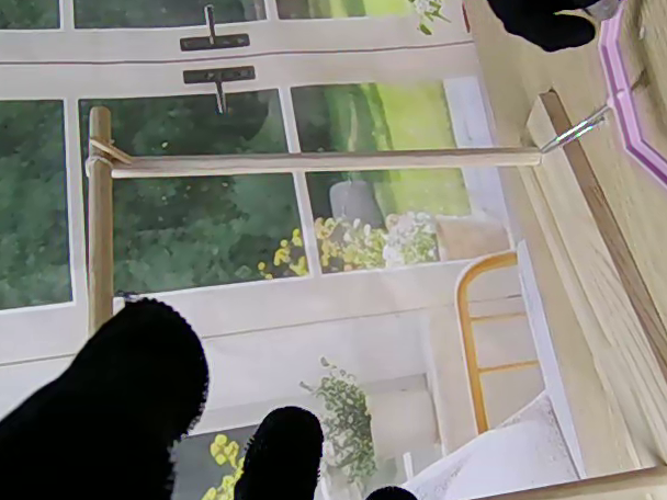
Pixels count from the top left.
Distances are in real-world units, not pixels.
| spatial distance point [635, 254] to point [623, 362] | 6.7 cm. |
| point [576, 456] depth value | 42.5 cm. |
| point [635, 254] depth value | 36.1 cm. |
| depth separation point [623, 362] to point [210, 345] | 20.7 cm. |
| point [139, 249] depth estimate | 59.7 cm. |
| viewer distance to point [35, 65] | 62.9 cm. |
